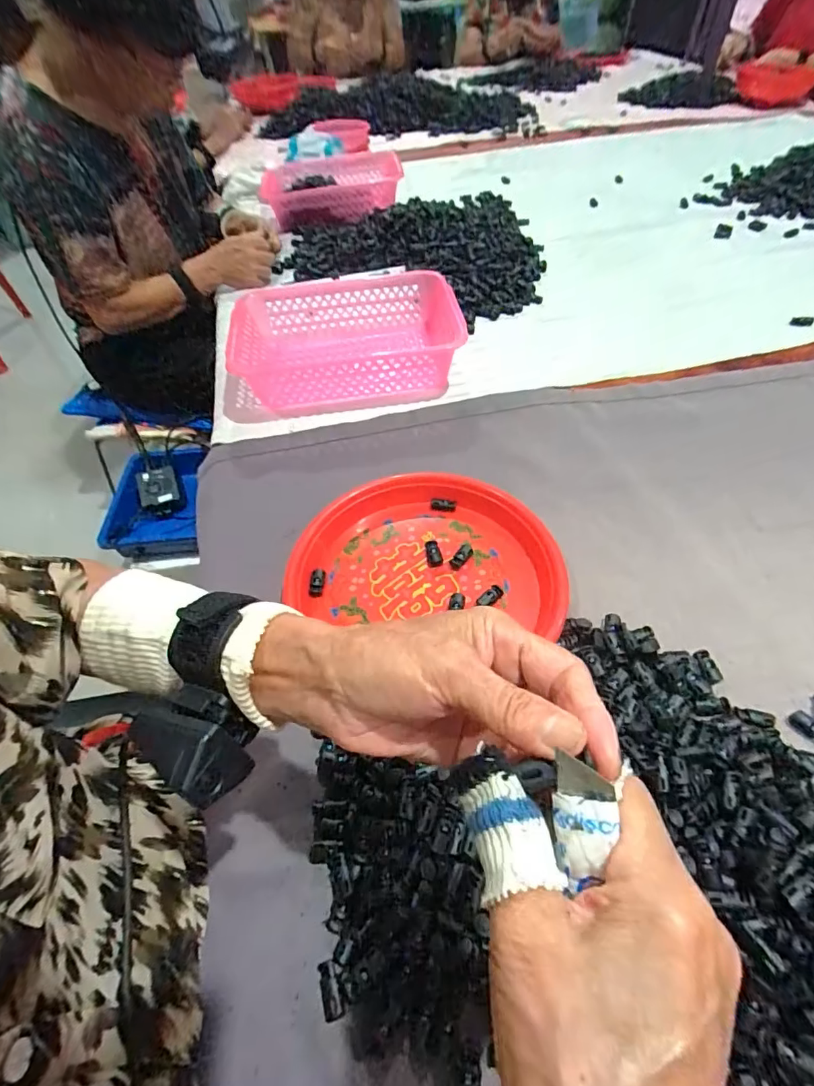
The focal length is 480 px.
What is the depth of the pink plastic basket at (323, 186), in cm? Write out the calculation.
Edge pixels: (260, 198), (403, 176)
Real size ≈ 32.1 cm
Size in the image = √((403 - 260)² + (198 - 176)²) = 145 px
Depth = focal length · real size / size in the image = 480 · 32.1 / 145 = 106.3 cm
